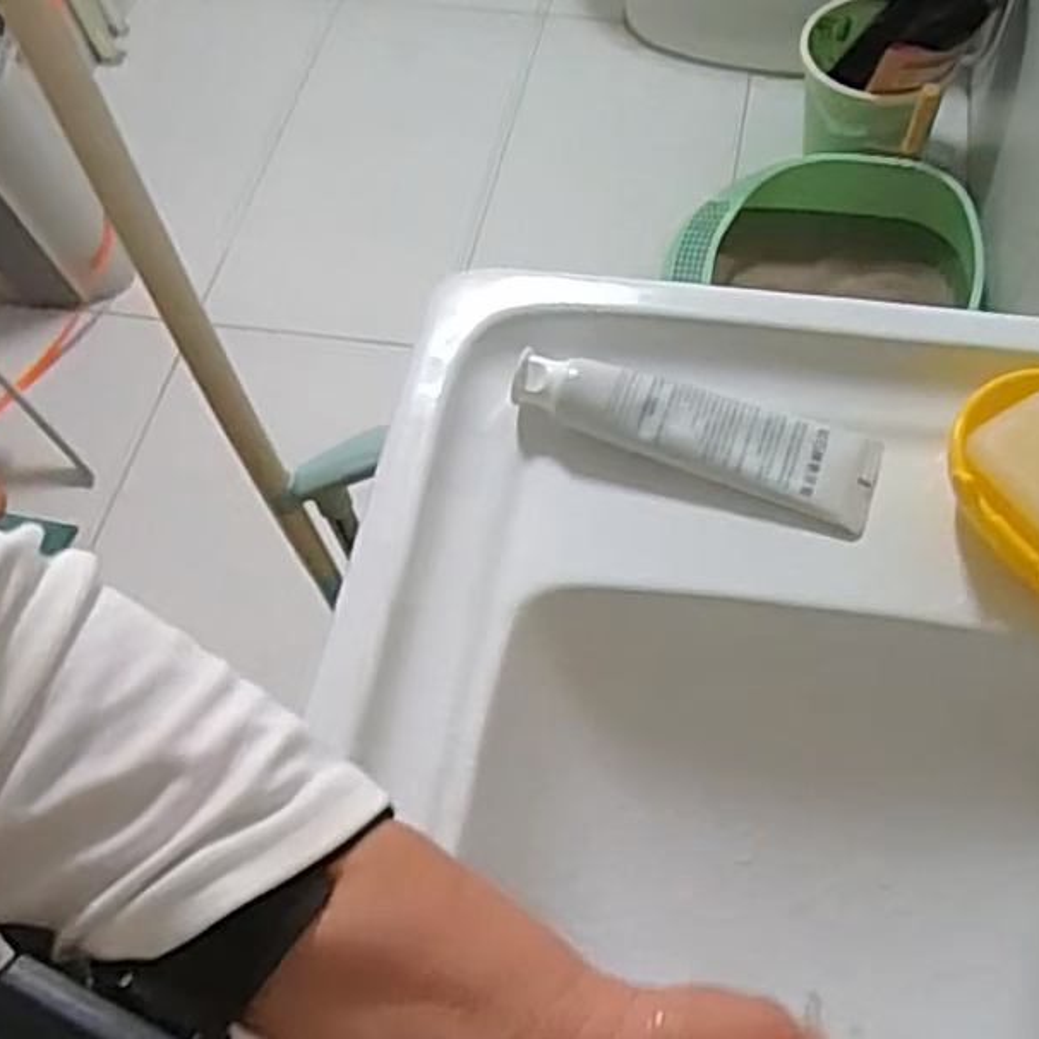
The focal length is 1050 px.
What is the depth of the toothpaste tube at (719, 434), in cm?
52.2
